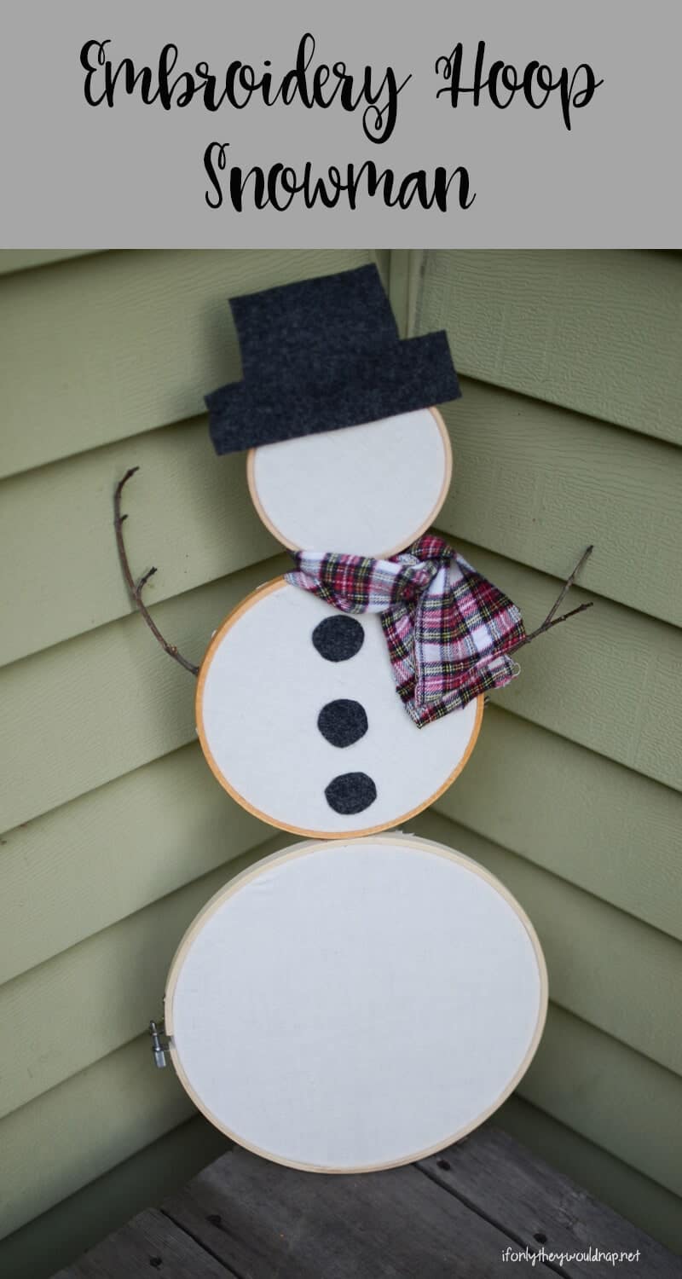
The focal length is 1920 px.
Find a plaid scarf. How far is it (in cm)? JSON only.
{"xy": [425, 621], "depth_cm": 145.4}
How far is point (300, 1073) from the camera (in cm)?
157.7
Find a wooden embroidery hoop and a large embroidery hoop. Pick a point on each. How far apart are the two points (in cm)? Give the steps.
Wooden embroidery hoop: at (302, 852), depth ~ 151.1 cm
Large embroidery hoop: at (355, 1003), depth ~ 156.9 cm
Gap across the image ~ 13.7 cm
Depth gap = 156.9 - 151.1 = 5.8 cm
Straight-line distance = sqrt(gap across the image**2 + depth gap**2) = sqrt(13.7**2 + 5.8**2) = 14.9 cm
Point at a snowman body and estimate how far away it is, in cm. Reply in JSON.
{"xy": [338, 755], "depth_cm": 148.1}
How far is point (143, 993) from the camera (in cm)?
167.6
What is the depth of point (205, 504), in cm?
150.4
